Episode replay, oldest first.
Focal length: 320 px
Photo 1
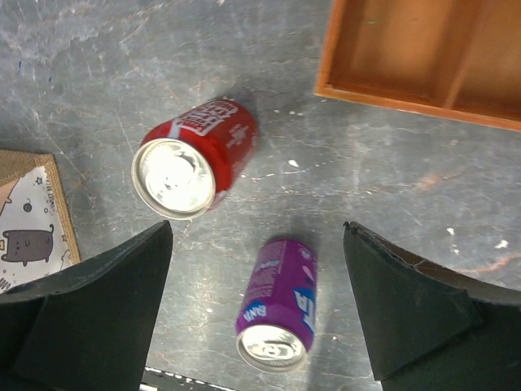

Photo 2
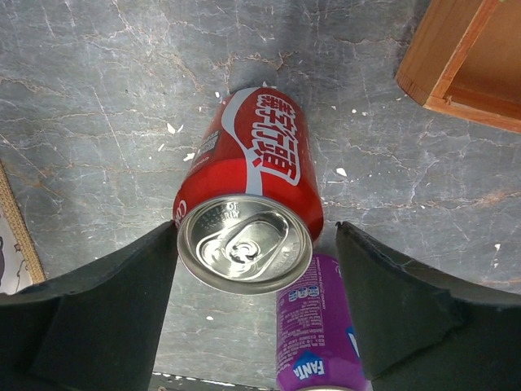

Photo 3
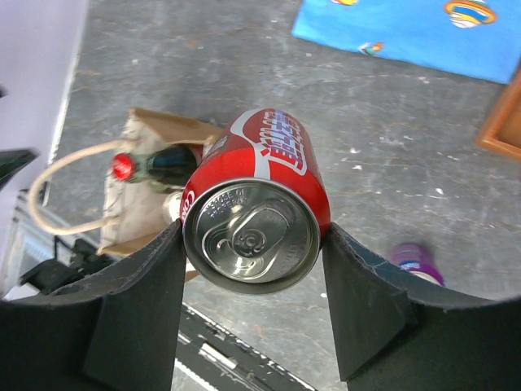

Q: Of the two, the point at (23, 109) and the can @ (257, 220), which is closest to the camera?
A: the can @ (257, 220)
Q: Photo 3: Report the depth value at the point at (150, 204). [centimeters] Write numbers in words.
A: fifty-one centimetres
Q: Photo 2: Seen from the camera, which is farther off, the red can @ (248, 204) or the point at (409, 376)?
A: the red can @ (248, 204)
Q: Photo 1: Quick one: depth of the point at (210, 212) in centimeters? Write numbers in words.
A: thirty-four centimetres
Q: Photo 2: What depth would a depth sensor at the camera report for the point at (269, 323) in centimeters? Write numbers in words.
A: thirty-five centimetres
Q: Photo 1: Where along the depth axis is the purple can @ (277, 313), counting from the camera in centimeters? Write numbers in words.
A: twenty-four centimetres
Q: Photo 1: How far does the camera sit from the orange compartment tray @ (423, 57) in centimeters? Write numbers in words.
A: twenty-four centimetres
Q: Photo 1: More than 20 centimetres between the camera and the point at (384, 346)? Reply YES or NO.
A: NO
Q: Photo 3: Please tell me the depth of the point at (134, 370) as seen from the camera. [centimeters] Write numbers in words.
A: eight centimetres
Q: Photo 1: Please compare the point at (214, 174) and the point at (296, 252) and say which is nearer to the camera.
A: the point at (214, 174)
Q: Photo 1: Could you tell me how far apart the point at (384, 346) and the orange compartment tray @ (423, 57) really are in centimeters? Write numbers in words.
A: twenty-two centimetres
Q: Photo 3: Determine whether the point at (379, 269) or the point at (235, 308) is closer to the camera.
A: the point at (379, 269)
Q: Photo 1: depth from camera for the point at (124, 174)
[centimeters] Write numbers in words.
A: thirty-four centimetres
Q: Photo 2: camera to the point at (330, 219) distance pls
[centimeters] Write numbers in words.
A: twenty-six centimetres
